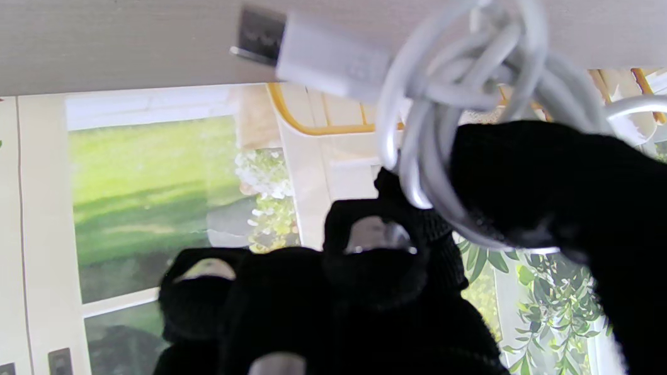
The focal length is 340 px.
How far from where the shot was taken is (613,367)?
67.6cm

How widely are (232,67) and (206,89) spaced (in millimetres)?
76

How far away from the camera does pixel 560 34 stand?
390 mm

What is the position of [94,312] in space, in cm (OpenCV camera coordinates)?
(-22.2, 11.6, 32.0)

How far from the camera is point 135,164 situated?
0.357 meters

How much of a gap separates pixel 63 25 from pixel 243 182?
20.9cm

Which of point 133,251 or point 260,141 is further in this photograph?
point 260,141

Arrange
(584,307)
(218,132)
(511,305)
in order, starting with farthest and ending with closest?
1. (584,307)
2. (511,305)
3. (218,132)

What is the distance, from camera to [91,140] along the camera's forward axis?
349 mm

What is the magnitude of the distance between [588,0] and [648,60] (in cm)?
45.2

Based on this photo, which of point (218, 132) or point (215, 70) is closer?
point (215, 70)

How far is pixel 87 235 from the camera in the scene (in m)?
0.331

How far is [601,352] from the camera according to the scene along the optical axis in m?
0.661

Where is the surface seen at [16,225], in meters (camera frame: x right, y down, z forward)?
(-0.289, 0.035, 0.315)

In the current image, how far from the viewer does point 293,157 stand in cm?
41.6

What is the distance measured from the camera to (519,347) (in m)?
0.558

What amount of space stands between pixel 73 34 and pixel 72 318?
0.804 feet

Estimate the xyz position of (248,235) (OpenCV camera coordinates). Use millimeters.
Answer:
(-93, 53, 382)

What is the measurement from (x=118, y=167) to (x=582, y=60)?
26.20 inches

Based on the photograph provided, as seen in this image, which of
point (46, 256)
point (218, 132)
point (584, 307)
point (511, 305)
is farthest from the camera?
point (584, 307)

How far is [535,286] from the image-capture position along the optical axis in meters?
0.581

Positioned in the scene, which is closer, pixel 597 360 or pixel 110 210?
pixel 110 210

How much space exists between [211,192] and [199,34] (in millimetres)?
168
